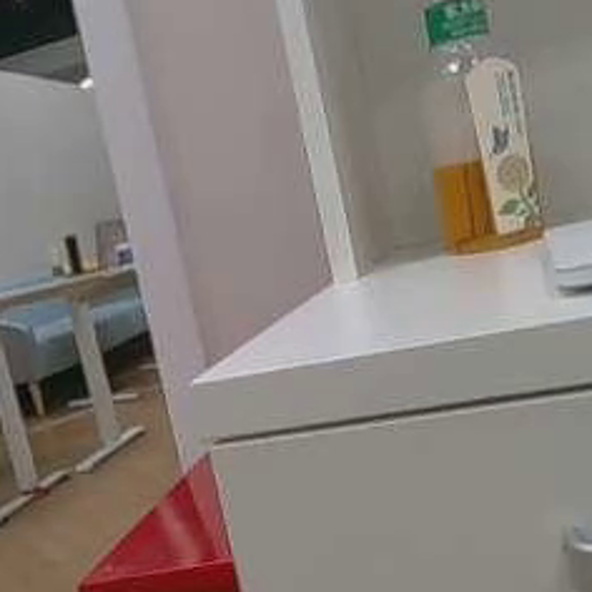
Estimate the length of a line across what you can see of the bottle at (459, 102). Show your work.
Actual size ≈ 6.3 cm
Edges: (424, 108), (521, 93)
Apparent size = √((521 − 424)² + (108 − 93)²) = 98 px
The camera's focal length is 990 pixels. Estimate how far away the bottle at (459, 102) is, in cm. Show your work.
Depth = focal length × actual size ÷ apparent size = 990 × 6.3 ÷ 98 = 63.6 cm
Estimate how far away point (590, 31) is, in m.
0.82
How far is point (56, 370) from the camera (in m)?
5.01
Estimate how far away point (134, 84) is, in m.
0.94
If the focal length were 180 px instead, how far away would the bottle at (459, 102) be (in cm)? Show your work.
Depth = focal length × actual size ÷ apparent size = 180 × 6.3 ÷ 98 = 11.6 cm
